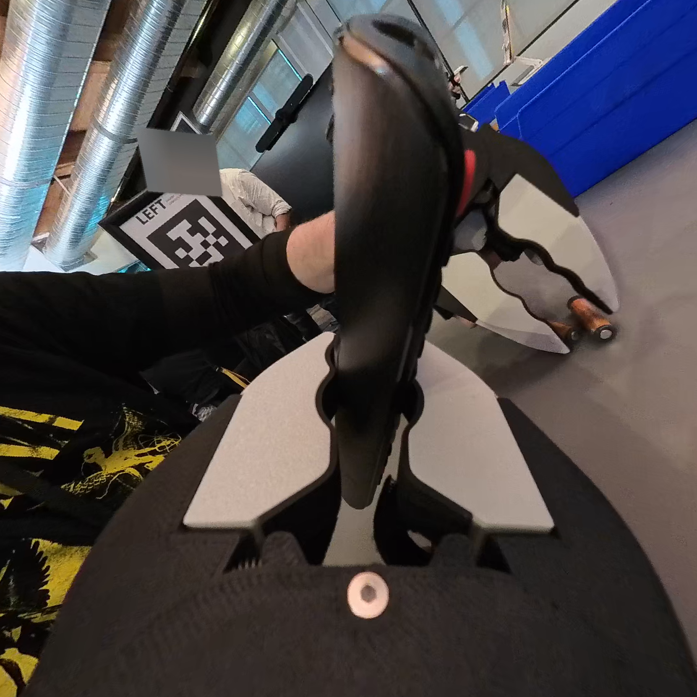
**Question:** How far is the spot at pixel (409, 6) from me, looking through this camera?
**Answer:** 3.896 m

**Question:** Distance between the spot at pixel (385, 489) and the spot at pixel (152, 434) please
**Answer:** 0.302 m

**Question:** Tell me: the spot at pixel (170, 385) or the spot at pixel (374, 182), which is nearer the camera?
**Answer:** the spot at pixel (374, 182)

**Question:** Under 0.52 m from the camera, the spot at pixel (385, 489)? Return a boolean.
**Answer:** true

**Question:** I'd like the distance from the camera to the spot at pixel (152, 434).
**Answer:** 0.394 m

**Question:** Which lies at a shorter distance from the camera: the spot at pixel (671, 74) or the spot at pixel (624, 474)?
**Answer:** the spot at pixel (624, 474)

